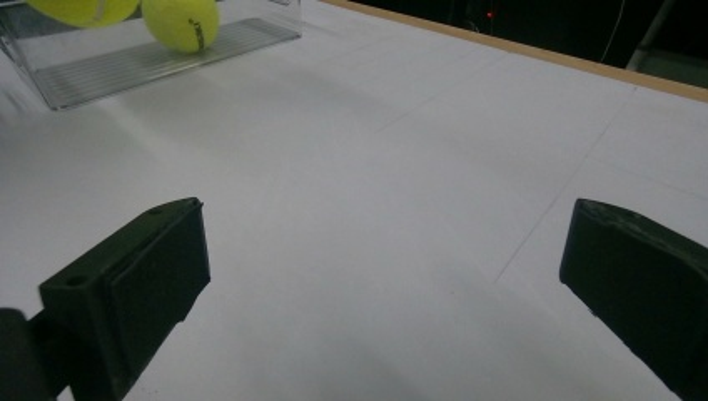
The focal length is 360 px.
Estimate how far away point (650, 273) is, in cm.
6.9
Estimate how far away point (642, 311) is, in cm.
7.1
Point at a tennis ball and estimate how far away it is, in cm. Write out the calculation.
Location: (181, 20)
Edge pixels: (147, 26), (217, 26)
Span in pixels = 217 - 147 = 70 px
Actual span: about 5.9 cm
Distance from the camera = focal length * actual span / span in pixels = 360 * 5.9 / 70 = 30.3 cm
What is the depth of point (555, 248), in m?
0.176
